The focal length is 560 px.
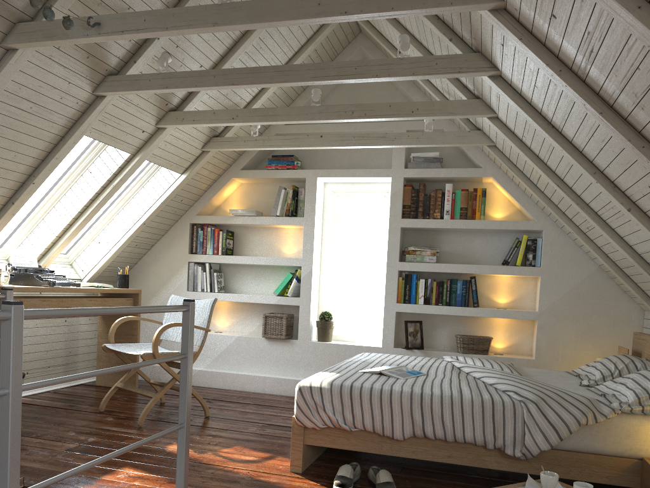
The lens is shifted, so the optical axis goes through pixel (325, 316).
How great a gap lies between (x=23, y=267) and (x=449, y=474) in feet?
9.73

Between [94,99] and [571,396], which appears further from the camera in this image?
[94,99]

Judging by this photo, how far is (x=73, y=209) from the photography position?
150 inches

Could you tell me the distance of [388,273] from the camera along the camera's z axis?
4.35 m

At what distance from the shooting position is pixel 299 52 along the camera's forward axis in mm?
3987

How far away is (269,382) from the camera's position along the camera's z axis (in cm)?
458

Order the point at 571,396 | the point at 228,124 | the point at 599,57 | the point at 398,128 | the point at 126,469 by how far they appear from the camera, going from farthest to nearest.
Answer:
1. the point at 398,128
2. the point at 228,124
3. the point at 126,469
4. the point at 571,396
5. the point at 599,57

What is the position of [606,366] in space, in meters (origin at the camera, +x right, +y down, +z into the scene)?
(1.55, 0.28, 3.08)

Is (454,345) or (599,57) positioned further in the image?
(454,345)

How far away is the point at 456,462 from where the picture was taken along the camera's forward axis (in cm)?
248

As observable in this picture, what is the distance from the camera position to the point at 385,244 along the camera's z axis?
4557mm

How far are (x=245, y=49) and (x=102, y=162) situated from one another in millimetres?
1202

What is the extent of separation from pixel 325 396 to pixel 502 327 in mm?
2249

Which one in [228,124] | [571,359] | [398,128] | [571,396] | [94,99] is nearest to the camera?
[571,396]

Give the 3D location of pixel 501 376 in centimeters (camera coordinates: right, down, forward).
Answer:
(87, 29, 274)

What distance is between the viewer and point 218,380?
4.71m

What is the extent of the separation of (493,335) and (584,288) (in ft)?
2.42

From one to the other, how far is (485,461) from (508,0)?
1787mm

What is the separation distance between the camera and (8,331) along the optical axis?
1226mm

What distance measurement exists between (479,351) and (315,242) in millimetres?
1550

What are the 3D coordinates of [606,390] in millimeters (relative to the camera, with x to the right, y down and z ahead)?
(1394, 365, 2764)

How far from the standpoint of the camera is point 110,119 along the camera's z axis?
129 inches

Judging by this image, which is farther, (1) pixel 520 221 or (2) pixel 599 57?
(1) pixel 520 221
